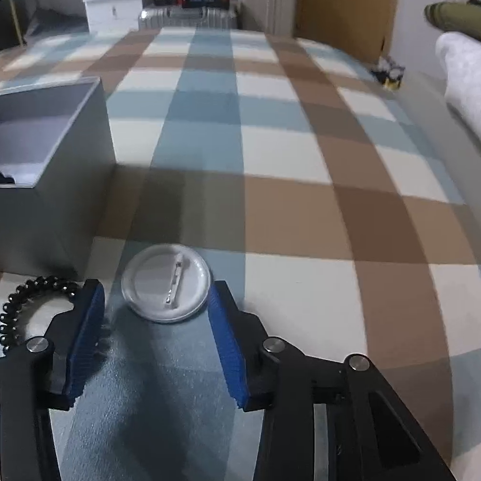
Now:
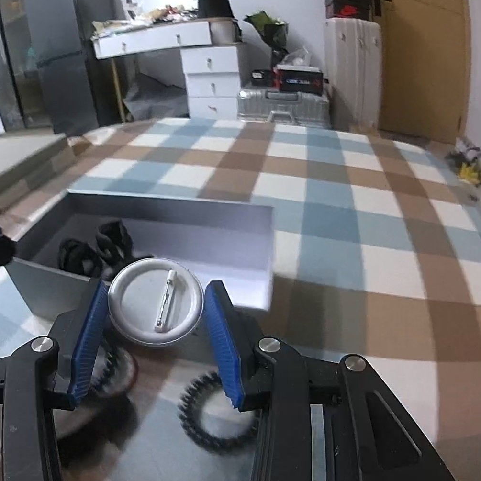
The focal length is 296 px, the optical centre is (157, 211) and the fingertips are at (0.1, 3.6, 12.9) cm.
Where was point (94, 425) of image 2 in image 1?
out of view
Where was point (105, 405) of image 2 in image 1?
out of view
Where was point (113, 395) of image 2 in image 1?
out of view
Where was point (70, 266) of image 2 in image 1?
out of view
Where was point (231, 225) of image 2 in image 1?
[46, 112]
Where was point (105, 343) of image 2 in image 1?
out of view
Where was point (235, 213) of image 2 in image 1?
[51, 97]
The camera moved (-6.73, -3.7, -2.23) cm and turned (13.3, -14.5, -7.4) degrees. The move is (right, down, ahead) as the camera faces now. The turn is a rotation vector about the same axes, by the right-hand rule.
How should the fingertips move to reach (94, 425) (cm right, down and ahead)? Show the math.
In image 1: out of view, so can't triangulate
Depth by eye: about 13.9 cm
Right of the camera: about -3.8 cm
Down from the camera: about 12.7 cm
From the fingertips = (right, down, depth) - fingertips = (-3.8, 12.7, 13.9) - (0.1, 3.6, 12.9) = (-3.9, 9.1, 1.0) cm
If I closed now, would that point be between the fingertips? no
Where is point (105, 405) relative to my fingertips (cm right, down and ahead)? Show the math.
In image 1: out of view, so can't triangulate
Depth by eye: about 14.9 cm
Right of the camera: about -3.2 cm
Down from the camera: about 11.8 cm
From the fingertips = (right, down, depth) - fingertips = (-3.2, 11.8, 14.9) - (0.1, 3.6, 12.9) = (-3.3, 8.2, 2.0) cm
If I closed now, would that point be between the fingertips? no
